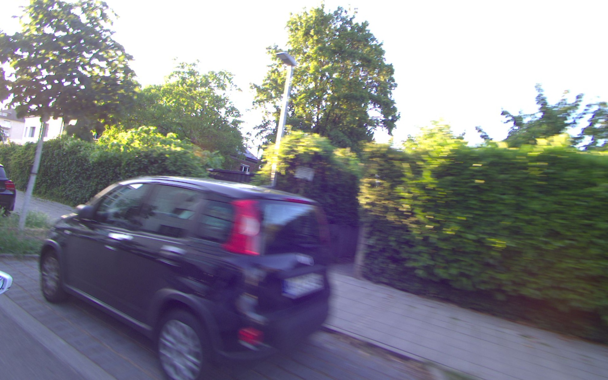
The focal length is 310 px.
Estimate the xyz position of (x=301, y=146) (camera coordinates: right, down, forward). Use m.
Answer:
(-0.09, -1.15, 7.11)

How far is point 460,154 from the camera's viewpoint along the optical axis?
17.3 feet

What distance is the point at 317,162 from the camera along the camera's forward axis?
7475 mm

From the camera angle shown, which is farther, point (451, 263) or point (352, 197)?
point (352, 197)

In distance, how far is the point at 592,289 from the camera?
4.33 meters

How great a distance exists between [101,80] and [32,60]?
42.8 inches

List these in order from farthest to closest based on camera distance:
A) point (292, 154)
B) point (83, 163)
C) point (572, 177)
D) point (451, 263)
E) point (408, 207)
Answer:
point (83, 163)
point (292, 154)
point (408, 207)
point (451, 263)
point (572, 177)

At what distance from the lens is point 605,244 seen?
13.8ft

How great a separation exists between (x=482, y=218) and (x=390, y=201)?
4.97 feet

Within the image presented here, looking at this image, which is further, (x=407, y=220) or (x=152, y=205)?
(x=407, y=220)

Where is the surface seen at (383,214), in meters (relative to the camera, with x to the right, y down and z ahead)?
(1.47, 0.28, 5.91)

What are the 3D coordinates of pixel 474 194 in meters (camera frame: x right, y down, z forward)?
(2.73, -0.06, 5.03)

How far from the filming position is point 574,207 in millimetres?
4391

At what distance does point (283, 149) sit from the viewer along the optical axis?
7285 mm

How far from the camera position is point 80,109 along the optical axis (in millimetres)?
6246

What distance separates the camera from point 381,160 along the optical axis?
595 centimetres

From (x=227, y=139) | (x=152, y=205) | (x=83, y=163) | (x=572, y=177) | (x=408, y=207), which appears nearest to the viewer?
(x=152, y=205)

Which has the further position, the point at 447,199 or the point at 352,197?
the point at 352,197

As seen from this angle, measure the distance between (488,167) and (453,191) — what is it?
62cm

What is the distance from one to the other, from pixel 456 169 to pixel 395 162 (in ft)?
3.68

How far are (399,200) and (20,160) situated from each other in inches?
813

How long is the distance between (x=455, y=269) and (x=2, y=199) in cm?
1084

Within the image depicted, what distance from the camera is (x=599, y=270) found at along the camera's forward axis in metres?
4.25
